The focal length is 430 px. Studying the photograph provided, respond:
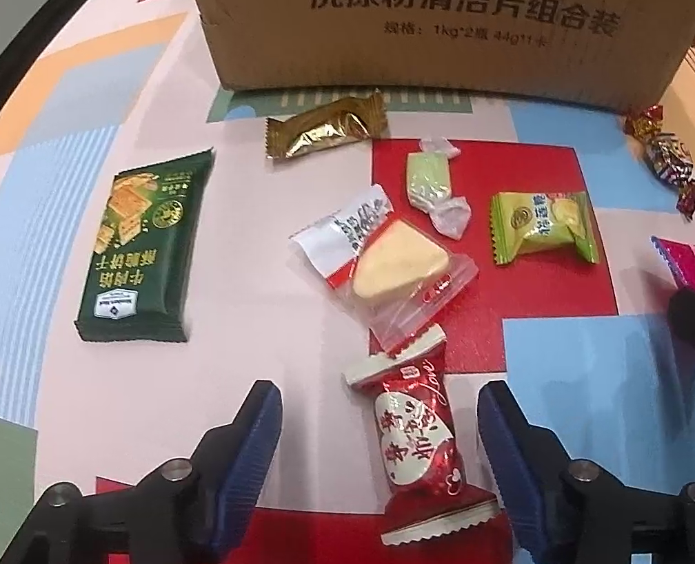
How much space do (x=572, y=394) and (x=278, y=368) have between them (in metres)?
0.101

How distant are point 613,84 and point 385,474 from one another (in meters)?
0.198

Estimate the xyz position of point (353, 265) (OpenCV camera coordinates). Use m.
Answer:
(0.002, -0.006, 0.146)

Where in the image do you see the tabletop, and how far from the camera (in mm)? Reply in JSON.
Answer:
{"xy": [123, 432], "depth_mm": 135}

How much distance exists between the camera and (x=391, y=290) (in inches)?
5.43

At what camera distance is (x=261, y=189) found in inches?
6.82

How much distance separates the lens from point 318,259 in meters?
0.145

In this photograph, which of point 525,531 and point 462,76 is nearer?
point 525,531

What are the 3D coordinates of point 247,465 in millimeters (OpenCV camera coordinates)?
(-23, 41, 88)

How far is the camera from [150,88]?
8.50 inches

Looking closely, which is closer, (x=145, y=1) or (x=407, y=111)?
(x=407, y=111)

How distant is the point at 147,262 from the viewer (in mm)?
150

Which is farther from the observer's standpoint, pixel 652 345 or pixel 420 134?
pixel 420 134

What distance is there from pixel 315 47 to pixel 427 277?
4.50 inches

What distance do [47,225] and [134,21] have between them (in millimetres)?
199

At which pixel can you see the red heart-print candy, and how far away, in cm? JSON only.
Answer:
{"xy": [426, 454], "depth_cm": 10.7}

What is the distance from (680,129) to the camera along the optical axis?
17.5cm

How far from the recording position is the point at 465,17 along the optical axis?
14.5cm

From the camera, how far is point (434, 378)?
0.388ft
